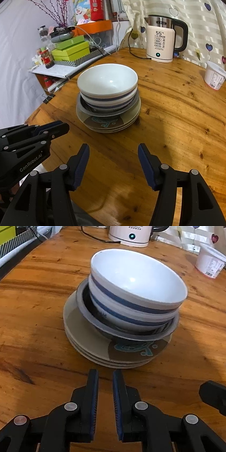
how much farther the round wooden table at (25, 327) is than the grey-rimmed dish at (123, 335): 6.1 cm.
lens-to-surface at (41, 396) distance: 16.7 cm.
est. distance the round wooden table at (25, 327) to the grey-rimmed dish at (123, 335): 15.3 cm.
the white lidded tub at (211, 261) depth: 41.2 cm.
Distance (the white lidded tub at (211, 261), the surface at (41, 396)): 56.4 cm.
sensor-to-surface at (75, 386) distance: 18.2 cm.
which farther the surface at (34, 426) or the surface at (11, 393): The surface at (11, 393).
